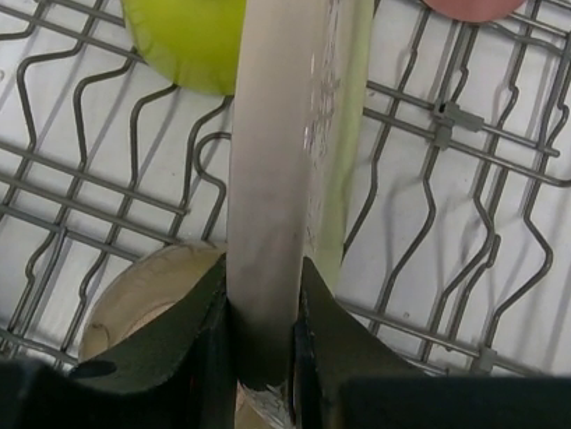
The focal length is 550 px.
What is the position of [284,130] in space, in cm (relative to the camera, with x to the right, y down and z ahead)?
(0.0, -1.5, 9.7)

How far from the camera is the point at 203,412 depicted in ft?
0.258

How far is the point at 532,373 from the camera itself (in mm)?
281

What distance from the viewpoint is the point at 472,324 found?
285 millimetres

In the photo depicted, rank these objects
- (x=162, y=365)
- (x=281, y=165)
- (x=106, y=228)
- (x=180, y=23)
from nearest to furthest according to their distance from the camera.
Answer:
1. (x=162, y=365)
2. (x=281, y=165)
3. (x=180, y=23)
4. (x=106, y=228)

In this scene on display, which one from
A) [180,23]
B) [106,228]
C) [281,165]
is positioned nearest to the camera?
[281,165]

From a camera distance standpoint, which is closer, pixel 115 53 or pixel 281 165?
pixel 281 165

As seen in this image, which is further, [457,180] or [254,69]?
[457,180]

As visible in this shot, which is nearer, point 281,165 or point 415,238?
point 281,165

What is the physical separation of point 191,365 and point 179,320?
0.022 metres

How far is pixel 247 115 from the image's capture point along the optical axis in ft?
0.318

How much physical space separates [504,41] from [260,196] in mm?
261

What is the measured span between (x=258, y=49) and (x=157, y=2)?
178mm

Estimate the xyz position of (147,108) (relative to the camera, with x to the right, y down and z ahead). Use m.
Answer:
(-0.075, -0.057, 0.295)

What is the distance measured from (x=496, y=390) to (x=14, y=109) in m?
0.310

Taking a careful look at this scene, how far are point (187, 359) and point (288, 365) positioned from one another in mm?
38

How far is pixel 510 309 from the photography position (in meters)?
0.287

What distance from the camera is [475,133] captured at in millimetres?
299

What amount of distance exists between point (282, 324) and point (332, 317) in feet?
0.045

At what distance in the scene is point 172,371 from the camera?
0.071 m

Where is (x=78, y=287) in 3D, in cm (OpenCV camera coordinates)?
(-10.6, 3.7, 28.1)

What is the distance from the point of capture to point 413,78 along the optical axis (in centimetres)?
30.2

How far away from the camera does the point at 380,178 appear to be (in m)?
0.294
